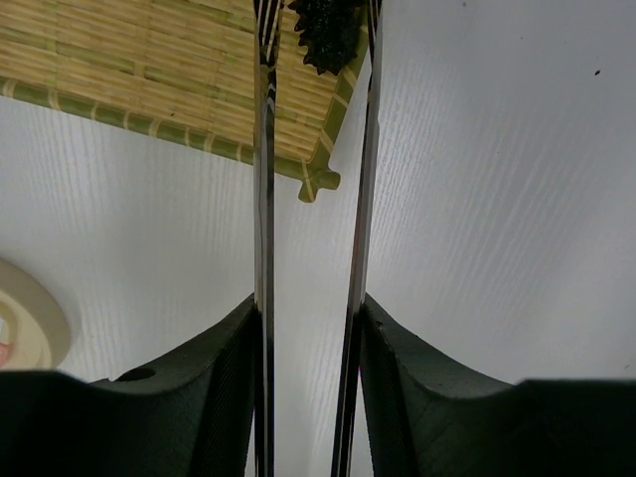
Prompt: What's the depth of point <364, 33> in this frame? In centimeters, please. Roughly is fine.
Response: 18 centimeters.

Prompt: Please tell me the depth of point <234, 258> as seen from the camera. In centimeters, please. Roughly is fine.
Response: 25 centimeters.

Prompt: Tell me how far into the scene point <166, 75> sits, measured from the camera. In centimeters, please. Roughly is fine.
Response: 19 centimeters.

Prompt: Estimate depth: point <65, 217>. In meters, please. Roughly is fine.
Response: 0.24 meters.

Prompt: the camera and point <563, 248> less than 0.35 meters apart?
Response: Yep.

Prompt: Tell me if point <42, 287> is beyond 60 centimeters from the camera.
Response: Nope.

